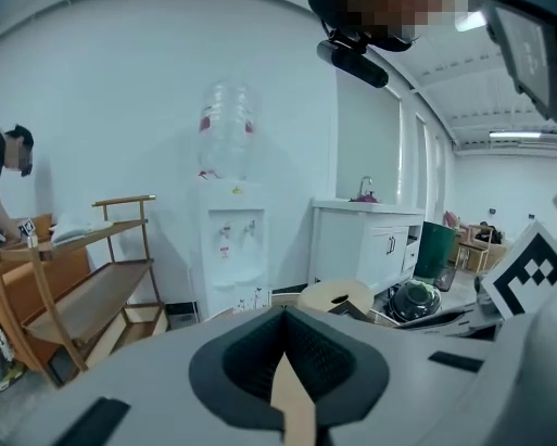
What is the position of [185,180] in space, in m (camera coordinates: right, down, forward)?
(-0.549, -0.250, 0.879)

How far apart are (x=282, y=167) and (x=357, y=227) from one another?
617 millimetres

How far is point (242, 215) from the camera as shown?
2.105 ft

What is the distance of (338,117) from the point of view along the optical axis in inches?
50.40

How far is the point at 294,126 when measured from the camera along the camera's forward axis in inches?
42.54

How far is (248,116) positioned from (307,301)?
728mm

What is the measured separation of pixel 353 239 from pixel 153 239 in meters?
1.181

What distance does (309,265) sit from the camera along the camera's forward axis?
1.265 metres

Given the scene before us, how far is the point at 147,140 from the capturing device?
29.58 inches

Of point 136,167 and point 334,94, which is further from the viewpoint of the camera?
point 334,94

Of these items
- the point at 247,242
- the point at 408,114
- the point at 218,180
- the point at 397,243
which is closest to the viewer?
the point at 218,180

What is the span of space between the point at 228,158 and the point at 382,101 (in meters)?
2.179

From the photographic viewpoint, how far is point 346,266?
0.943m

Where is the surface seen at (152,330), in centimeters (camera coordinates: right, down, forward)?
(-59.9, 51.1, 58.5)

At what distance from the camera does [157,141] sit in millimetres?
779

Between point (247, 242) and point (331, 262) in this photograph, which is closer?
point (247, 242)

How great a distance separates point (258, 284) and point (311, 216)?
0.702 metres

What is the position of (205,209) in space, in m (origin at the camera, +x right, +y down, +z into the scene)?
(-0.256, -0.046, 0.551)

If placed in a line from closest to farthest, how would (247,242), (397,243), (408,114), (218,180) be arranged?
(218,180), (247,242), (397,243), (408,114)

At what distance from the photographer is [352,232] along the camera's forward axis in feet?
2.972

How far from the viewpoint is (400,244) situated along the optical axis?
1.045 meters

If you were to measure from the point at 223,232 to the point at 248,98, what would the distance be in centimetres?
60.3

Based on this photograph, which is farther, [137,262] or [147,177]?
[147,177]
